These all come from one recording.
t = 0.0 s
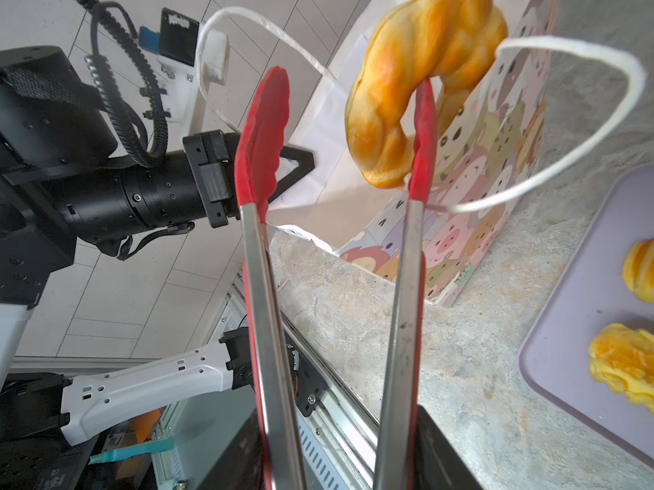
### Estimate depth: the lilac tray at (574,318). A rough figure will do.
I'd say 12 inches.

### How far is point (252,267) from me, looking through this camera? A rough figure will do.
Looks like 4 inches.

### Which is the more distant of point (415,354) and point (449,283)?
Point (449,283) is farther.

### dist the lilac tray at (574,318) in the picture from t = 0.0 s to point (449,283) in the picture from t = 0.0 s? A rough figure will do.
approx 6 inches

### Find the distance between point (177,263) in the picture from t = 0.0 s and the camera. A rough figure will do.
27 inches or so.

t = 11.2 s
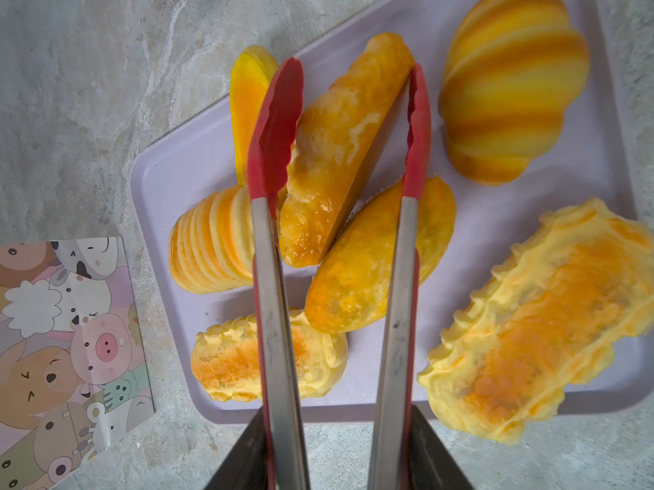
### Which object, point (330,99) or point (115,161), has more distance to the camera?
Point (115,161) is the more distant one.

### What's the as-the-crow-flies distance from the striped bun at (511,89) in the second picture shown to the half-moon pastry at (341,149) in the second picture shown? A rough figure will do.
Roughly 3 inches.

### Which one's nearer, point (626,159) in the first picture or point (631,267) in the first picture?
Pretty sure it's point (631,267) in the first picture.

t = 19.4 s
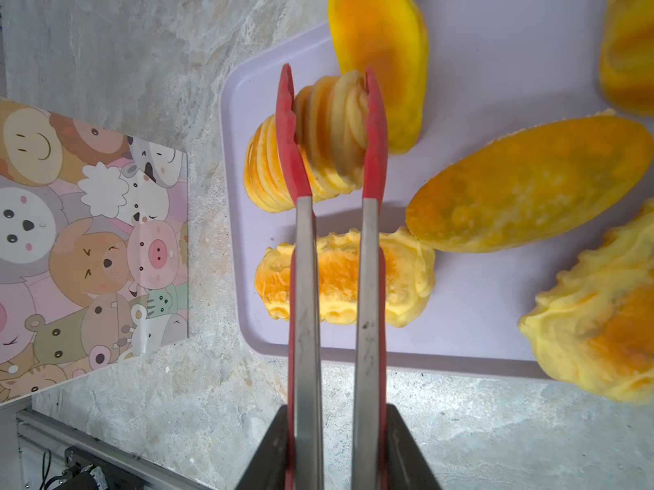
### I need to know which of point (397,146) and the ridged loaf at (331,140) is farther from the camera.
Point (397,146) is farther.

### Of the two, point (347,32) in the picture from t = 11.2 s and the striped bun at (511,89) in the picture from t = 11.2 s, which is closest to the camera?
It's the striped bun at (511,89) in the picture from t = 11.2 s.

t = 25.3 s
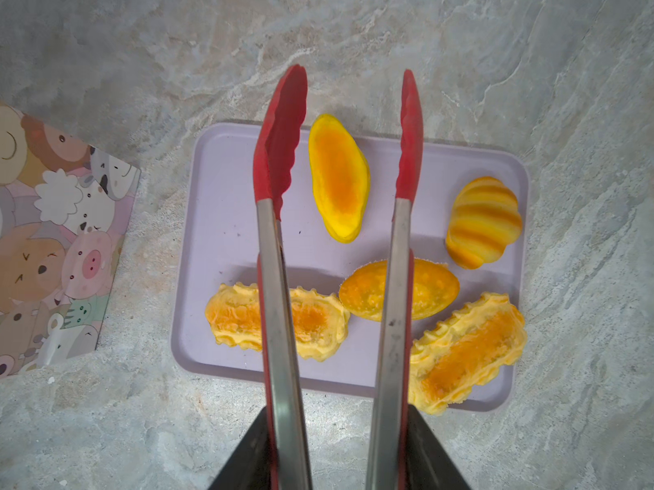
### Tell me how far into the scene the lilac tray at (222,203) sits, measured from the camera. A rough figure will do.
13 inches, roughly.

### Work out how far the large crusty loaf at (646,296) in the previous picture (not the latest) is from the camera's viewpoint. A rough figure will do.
5 inches or so.

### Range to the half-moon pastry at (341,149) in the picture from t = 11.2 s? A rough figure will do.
Roughly 6 inches from the viewpoint.

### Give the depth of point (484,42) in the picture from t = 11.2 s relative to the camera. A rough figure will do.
Its depth is about 5 inches.

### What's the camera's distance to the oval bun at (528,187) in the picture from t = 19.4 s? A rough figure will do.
5 inches from the camera.

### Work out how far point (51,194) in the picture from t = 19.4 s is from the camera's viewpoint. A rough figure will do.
I'd say 9 inches.

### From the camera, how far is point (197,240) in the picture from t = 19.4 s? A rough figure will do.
Around 13 inches.

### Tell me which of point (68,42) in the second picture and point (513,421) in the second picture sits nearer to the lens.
Point (513,421) in the second picture is closer.

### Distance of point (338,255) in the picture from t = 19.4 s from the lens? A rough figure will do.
It's about 8 inches away.

